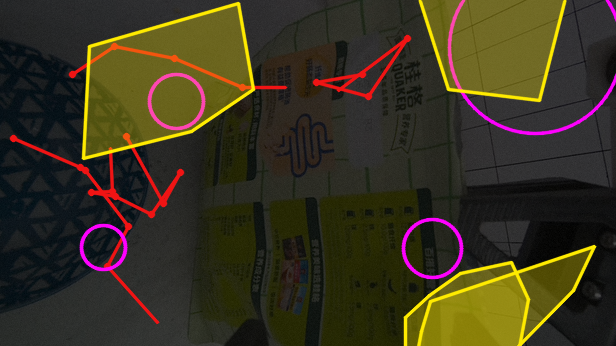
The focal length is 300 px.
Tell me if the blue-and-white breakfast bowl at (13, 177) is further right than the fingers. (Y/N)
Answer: N.
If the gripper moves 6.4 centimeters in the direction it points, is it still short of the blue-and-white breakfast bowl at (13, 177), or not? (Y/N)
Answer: Y.
